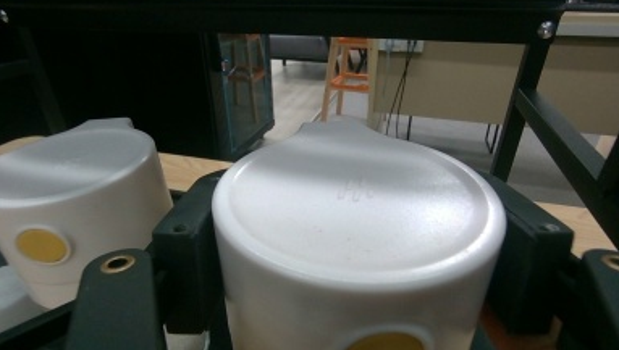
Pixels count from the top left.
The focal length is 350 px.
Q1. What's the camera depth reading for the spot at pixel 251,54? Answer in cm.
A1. 200.9 centimeters

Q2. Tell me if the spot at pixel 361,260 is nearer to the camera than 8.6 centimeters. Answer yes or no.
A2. yes

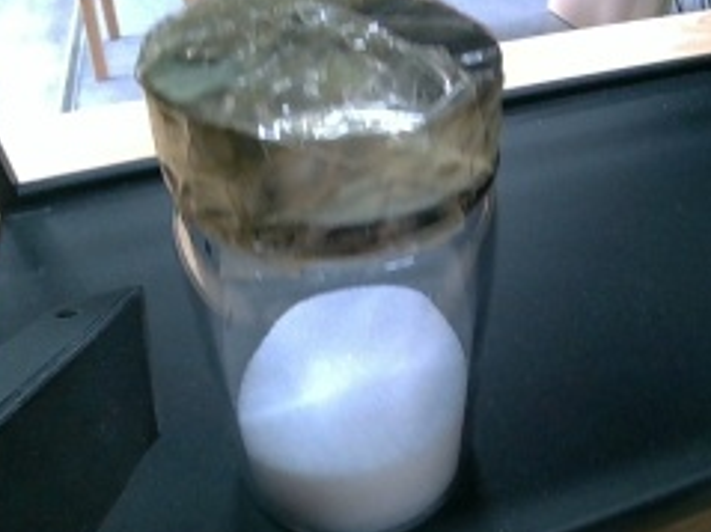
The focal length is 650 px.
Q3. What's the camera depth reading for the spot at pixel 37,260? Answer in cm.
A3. 23.1 centimeters

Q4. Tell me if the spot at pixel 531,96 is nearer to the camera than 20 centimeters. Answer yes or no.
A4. no

